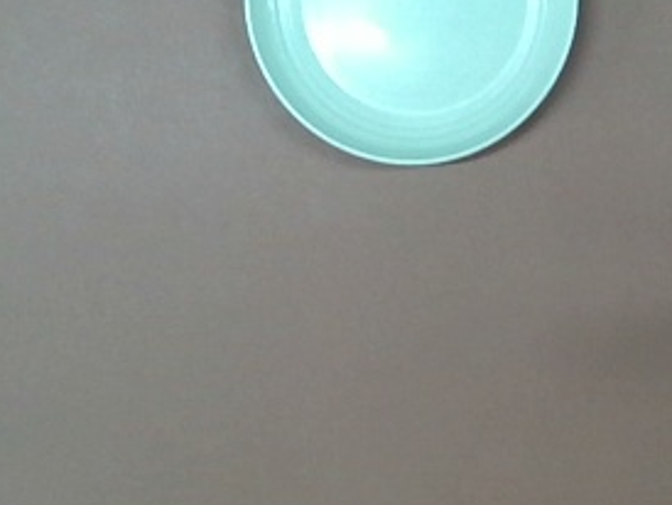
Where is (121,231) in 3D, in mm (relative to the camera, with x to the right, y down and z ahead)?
(-136, -14, 639)

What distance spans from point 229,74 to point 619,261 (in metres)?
0.274

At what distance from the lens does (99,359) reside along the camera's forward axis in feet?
2.143

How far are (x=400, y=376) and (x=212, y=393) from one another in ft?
0.412

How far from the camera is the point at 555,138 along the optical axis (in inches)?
23.04

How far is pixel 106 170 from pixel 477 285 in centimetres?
24.9

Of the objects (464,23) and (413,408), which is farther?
(413,408)

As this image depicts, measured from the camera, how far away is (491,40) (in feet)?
1.891

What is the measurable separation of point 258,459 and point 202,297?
114 mm

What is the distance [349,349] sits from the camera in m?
0.625

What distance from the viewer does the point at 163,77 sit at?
24.43 inches

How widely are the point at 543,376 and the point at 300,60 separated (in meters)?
0.253

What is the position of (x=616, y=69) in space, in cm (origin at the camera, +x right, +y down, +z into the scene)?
(17.5, -11.4, 57.3)

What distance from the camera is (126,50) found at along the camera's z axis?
2.040 feet

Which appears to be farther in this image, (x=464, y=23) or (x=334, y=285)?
(x=334, y=285)

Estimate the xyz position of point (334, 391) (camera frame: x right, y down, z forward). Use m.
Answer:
(0.001, 0.091, 0.631)

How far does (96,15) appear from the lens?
24.48 inches

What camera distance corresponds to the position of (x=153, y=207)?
2.078ft

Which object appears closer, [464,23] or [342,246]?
[464,23]

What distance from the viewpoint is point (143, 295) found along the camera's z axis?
2.108 ft

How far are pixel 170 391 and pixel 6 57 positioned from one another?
23.8 cm
